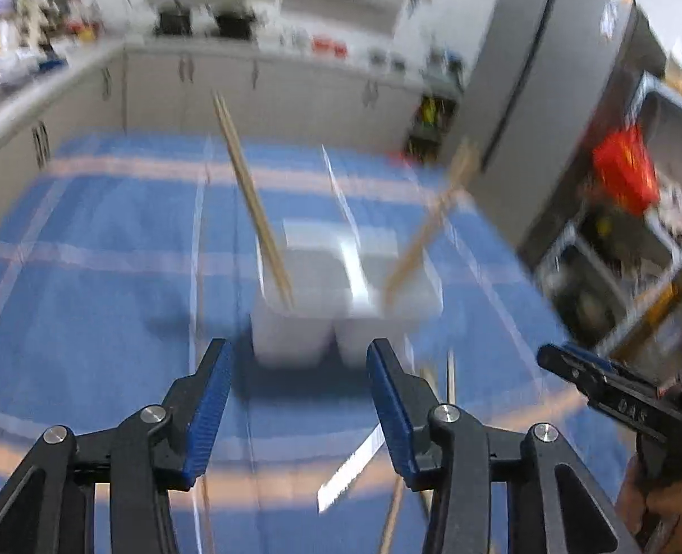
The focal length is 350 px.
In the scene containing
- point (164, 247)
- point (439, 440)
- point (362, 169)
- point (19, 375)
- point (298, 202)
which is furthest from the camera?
point (362, 169)

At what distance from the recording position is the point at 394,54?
235.5 centimetres

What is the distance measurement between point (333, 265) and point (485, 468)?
239mm

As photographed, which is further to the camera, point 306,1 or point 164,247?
point 306,1

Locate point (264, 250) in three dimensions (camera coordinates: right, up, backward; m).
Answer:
(-0.060, 0.021, -0.266)

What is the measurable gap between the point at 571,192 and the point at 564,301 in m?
0.599

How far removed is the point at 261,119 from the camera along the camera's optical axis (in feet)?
6.548

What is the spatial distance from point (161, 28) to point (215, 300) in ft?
7.257

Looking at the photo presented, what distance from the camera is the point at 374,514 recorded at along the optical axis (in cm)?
22.5

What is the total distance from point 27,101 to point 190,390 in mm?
1155

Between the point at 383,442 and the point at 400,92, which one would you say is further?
the point at 400,92

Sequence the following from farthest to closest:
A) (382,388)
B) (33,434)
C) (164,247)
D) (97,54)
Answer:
(97,54) > (164,247) > (33,434) > (382,388)

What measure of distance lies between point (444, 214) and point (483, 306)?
0.642 ft

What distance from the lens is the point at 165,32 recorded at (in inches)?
61.43

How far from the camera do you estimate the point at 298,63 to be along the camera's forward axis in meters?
1.791

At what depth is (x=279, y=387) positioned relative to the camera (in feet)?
0.935

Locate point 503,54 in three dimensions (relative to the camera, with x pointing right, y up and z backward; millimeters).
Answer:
(926, 1172, -1431)

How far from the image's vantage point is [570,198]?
4.488 feet

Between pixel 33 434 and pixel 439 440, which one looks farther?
pixel 33 434

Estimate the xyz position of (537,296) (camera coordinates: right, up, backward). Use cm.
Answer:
(33.1, -3.5, -51.2)

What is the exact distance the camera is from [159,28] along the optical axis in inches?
60.09

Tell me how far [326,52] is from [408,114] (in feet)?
2.429

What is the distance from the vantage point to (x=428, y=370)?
346mm
